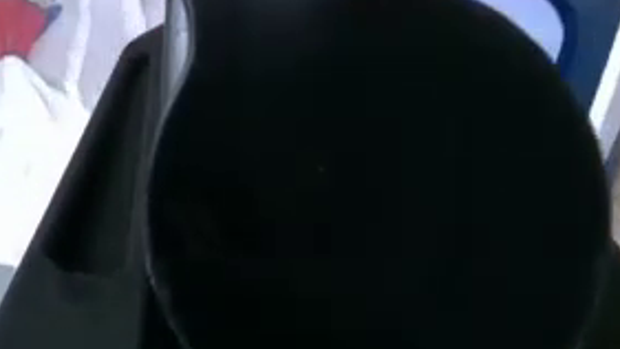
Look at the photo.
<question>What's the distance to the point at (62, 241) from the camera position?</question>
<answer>84 millimetres.</answer>
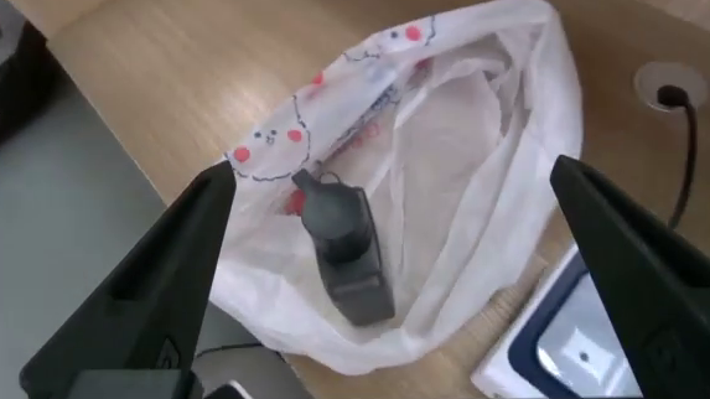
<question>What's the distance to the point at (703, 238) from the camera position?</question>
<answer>288 millimetres.</answer>
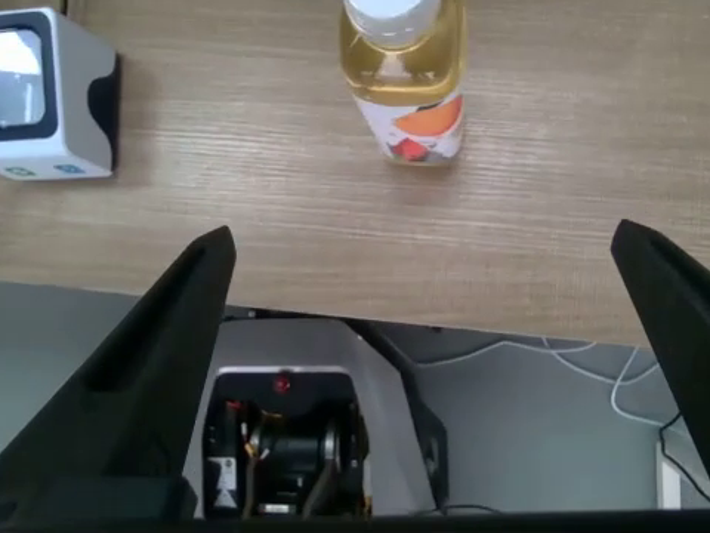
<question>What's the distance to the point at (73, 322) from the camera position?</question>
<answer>1240 millimetres.</answer>
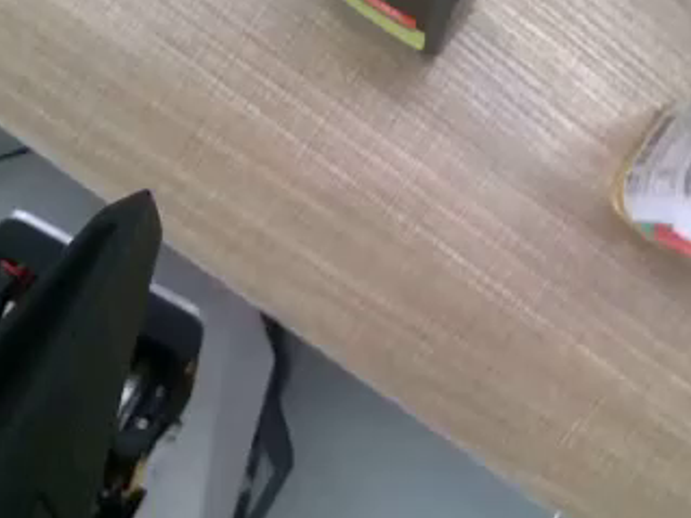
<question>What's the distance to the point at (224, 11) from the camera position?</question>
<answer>291 millimetres.</answer>
